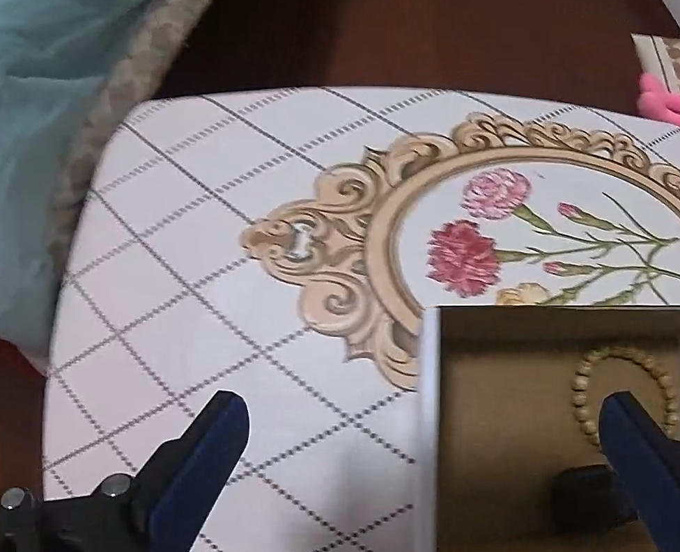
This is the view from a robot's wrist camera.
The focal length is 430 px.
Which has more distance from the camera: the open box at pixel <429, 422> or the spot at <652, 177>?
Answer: The spot at <652, 177>.
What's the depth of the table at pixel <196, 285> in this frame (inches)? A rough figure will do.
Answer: 10 in.
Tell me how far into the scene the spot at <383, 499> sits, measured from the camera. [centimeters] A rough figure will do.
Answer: 21 cm.
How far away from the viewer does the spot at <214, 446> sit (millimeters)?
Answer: 97 mm.
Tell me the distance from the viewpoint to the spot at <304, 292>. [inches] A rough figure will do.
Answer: 10 in.
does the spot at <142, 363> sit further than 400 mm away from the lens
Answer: No.
